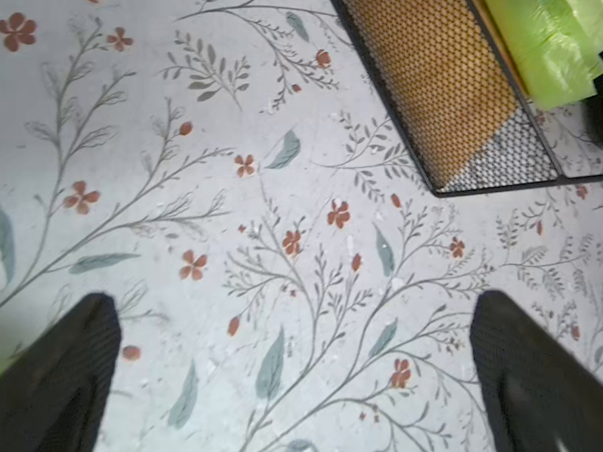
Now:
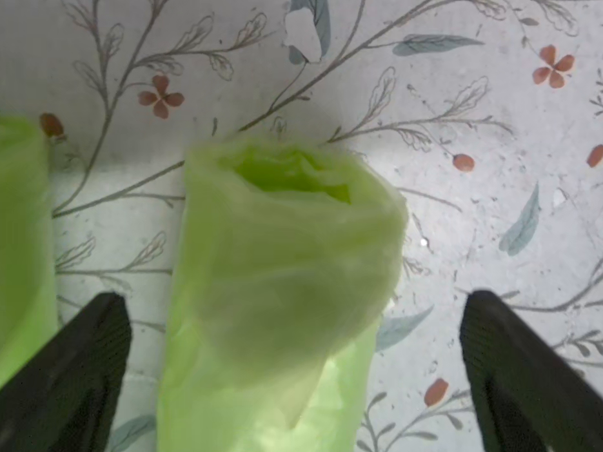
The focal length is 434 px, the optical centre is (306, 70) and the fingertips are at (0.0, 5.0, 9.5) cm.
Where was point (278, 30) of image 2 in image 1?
out of view
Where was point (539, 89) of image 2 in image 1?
[185, 283]
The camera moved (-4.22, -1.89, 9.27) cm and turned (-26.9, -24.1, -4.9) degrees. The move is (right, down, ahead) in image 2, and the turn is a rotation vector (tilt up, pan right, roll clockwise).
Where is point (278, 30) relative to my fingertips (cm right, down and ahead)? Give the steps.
In image 1: out of view, so can't triangulate
Estimated depth ≈ 13.1 cm
Right of the camera = (x - centre x) * depth / focal length = (278 - 306) * 13.1 / 434 = -0.8 cm
Down from the camera = (y - centre y) * depth / focal length = (30 - 70) * 13.1 / 434 = -1.2 cm
From the fingertips = (right, down, depth) - fingertips = (-0.8, -1.2, 13.1) - (0.0, 5.0, 9.5) = (-0.8, -6.2, 3.6) cm
Would closing now pinch that exact spot? no
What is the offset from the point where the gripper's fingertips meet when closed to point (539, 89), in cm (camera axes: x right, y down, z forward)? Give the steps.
In image 1: (185, 283)
Lens distortion: small
Corrected for the turn = (185, 283) rotated by (26.9, 24.1, 4.9) degrees = (369, 57)
Parallax in x = 369 - 539 = -170 px
Pixels from centre = 369 - 306 = 63 px
Depth = (focal length * move right - pixels from centre * move ahead) / parallax = (434 * (-4.22) - 63 * 9.27) / (-170) = (-1831.48 - 584.01) / (-170) = -2415.49 / (-170) = 14.2 cm
Right of the camera = (x - centre x) * depth / focal length = (539 - 306) * 14.2 / 434 = 7.6 cm
Down from the camera = (y - centre y) * depth / focal length = (89 - 70) * 14.2 / 434 = 0.6 cm
From the fingertips = (right, down, depth) - fingertips = (7.6, 0.6, 14.2) - (0.0, 5.0, 9.5) = (7.6, -4.4, 4.7) cm
Would closing now pinch that exact spot? no
